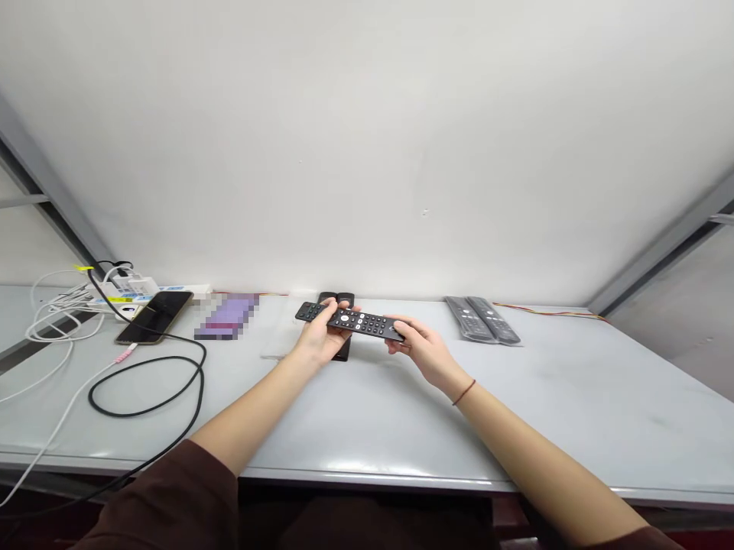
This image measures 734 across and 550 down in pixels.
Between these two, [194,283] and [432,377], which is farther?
[194,283]

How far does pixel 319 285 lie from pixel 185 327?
30.0 cm

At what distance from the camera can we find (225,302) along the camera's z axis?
0.51 meters

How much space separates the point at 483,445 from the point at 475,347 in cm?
20.6

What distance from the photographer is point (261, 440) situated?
0.833 feet

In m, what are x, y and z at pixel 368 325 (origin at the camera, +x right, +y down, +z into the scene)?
(-0.001, 0.098, 0.358)

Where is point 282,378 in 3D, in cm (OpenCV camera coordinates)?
(-10.7, 17.2, 28.8)

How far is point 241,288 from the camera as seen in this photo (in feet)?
1.86

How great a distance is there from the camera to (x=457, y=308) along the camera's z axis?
0.56m

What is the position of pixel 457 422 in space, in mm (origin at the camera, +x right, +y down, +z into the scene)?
(110, 246, 322)

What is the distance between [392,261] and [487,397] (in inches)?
14.97

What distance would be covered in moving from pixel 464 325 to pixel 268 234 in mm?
485

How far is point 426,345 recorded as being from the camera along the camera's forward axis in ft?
1.10

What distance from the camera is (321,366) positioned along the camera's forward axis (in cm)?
32.3

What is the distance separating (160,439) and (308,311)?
0.856 ft

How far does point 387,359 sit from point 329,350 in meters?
0.13

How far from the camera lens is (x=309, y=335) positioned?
33.1 cm

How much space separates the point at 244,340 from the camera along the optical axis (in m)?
0.43

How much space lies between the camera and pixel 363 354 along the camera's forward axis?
1.395 feet
